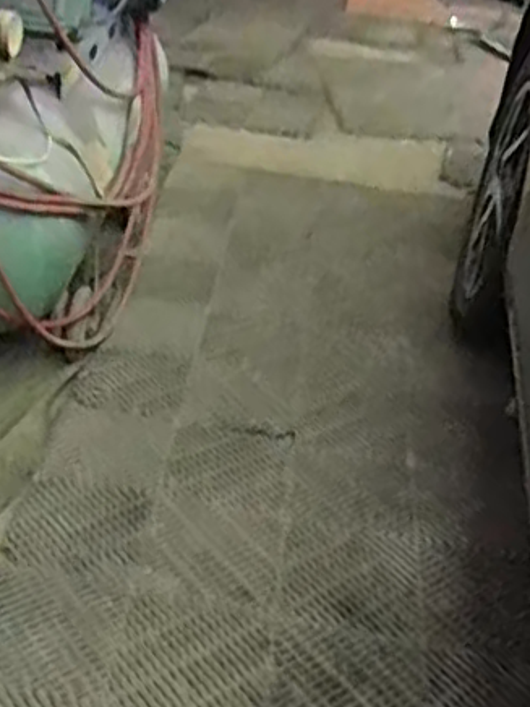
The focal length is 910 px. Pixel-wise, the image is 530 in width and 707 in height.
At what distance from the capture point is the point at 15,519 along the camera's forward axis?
4.064ft

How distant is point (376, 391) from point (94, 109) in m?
0.67

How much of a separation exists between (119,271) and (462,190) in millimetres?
1102

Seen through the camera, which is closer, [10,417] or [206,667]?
[206,667]

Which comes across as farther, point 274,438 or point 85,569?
point 274,438

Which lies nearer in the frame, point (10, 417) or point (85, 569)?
point (85, 569)

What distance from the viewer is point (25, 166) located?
125.4 cm

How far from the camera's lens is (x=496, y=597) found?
124.7 centimetres

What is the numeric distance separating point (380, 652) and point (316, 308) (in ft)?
2.71

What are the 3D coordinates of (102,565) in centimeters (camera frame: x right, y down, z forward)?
(-21.9, 28.7, 119.9)

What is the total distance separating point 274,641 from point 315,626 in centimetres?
6.0

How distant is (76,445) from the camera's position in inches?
54.85

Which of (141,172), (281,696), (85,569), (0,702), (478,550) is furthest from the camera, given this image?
(141,172)

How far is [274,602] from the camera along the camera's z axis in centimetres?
118.2

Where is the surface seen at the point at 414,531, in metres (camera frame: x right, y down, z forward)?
(0.218, 0.261, 1.338)

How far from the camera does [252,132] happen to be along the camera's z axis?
2640mm

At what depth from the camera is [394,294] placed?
1.87 metres

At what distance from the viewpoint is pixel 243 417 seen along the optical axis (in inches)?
59.93

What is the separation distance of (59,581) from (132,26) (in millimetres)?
1027

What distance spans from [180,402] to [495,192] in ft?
2.46

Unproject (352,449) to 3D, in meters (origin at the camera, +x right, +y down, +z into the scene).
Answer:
(0.140, 0.157, 1.481)

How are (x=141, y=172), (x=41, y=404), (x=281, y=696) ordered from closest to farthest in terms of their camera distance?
(x=281, y=696) → (x=41, y=404) → (x=141, y=172)

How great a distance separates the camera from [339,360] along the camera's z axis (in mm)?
1707
